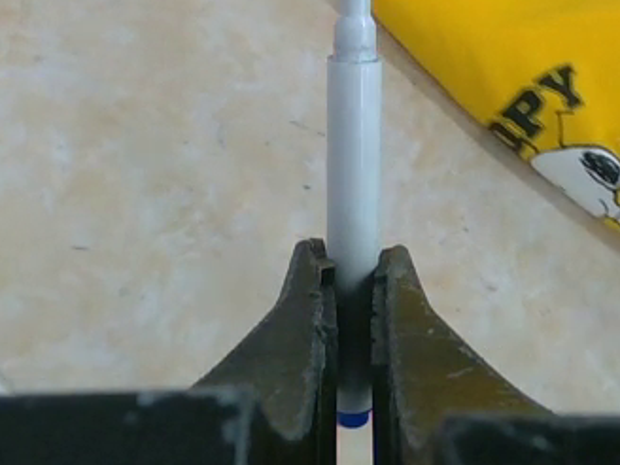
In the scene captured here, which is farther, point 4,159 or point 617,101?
point 617,101

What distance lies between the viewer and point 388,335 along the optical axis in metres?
0.099

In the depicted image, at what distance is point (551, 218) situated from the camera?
0.501 m

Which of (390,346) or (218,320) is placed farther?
(218,320)

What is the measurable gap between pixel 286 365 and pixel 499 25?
0.431 m

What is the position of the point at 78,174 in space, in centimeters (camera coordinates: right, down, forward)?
(-12.1, -3.1, 39.5)

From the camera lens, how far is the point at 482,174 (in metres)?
0.492

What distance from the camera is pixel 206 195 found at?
41.8cm

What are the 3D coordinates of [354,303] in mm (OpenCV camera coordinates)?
(7, 10, 112)

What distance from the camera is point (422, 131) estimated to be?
19.15 inches

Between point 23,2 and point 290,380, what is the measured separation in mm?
395

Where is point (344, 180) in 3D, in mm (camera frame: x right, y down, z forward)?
(6, -9, 122)

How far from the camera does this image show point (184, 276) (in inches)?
15.67

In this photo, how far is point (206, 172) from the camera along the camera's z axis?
16.61 inches

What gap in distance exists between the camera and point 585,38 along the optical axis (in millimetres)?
490

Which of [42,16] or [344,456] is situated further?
[42,16]

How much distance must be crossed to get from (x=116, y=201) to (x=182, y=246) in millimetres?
42

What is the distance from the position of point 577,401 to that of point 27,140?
35.7 centimetres

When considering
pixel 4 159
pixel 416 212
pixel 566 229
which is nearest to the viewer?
pixel 4 159

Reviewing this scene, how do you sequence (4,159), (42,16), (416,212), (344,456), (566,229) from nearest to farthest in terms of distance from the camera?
1. (344,456)
2. (4,159)
3. (42,16)
4. (416,212)
5. (566,229)

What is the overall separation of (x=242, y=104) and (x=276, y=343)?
362 millimetres

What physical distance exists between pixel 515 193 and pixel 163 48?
0.249m

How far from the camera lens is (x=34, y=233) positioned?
0.378 metres
